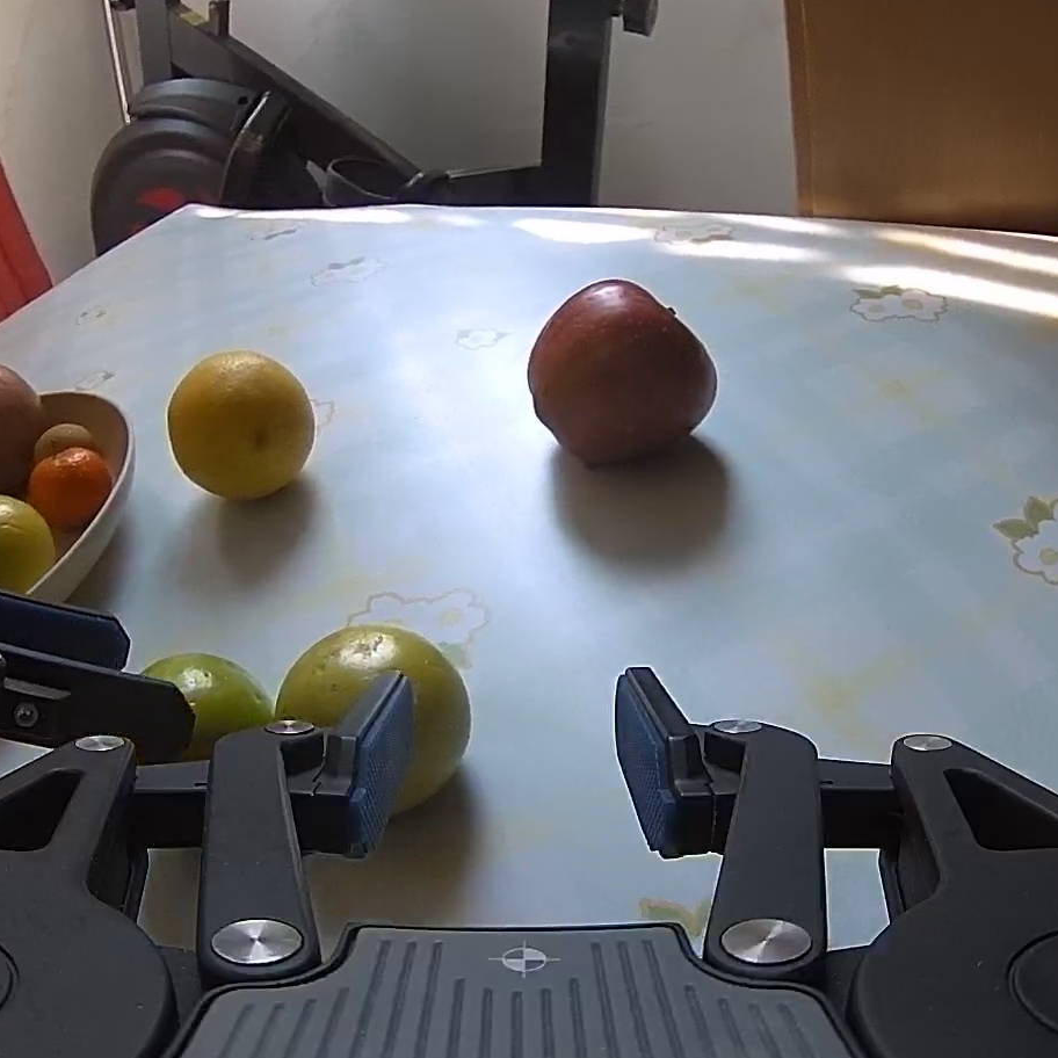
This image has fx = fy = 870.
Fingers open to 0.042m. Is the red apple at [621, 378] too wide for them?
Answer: Yes
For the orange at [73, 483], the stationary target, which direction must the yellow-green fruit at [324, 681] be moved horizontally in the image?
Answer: Left
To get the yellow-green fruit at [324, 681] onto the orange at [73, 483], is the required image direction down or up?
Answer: Up
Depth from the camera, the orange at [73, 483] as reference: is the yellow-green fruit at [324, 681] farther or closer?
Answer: Closer
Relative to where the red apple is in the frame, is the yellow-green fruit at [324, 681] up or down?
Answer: Down
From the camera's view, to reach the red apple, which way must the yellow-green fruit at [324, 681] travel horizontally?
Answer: Right
